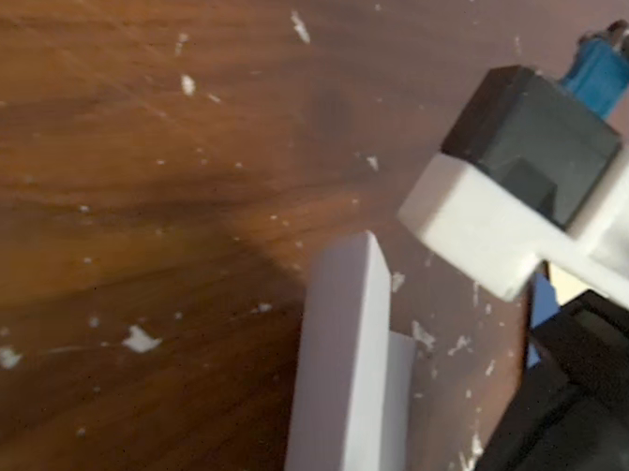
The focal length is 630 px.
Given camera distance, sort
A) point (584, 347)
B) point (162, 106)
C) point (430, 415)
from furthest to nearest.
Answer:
1. point (430, 415)
2. point (584, 347)
3. point (162, 106)

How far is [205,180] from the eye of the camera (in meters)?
0.143

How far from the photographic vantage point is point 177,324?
13.4 centimetres

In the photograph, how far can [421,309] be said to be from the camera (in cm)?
21.1

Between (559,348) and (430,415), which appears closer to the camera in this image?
(559,348)

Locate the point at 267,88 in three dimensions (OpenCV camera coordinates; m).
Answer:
(-0.011, -0.034, 0.161)

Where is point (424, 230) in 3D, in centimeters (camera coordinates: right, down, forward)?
(2.6, -0.1, 14.2)

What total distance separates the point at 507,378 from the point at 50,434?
199mm

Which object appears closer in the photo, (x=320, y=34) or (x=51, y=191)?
(x=51, y=191)

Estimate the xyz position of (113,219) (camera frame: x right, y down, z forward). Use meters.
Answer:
(-0.037, -0.003, 0.124)

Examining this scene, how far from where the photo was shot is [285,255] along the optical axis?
16.1cm

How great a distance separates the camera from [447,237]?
0.461ft

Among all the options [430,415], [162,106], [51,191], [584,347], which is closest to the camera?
[51,191]

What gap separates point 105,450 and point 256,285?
0.159 feet

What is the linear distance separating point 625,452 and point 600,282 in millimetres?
39

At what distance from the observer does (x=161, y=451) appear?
12.8 cm

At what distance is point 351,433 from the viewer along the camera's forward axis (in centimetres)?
12.7

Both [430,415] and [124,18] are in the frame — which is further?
[430,415]

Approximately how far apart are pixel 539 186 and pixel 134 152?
0.085 meters

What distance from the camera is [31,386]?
0.109m

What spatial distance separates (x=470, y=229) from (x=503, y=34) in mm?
191

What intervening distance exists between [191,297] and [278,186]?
0.038 m

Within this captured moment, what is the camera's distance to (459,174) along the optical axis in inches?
5.40
